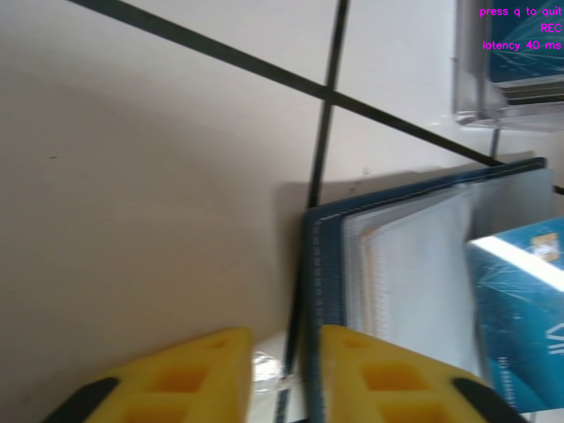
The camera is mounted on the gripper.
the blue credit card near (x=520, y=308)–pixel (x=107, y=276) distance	14.1 cm.
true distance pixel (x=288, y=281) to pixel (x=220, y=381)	4.0 cm.
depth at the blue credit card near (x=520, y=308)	13.0 cm.
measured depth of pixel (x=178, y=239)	8.0 cm.
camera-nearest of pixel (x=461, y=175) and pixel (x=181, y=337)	Pixel (x=181, y=337).
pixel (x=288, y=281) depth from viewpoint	9.9 cm.
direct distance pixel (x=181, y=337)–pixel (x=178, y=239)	2.4 cm.
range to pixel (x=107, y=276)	7.3 cm.
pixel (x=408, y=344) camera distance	11.0 cm.
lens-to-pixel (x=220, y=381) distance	6.3 cm.
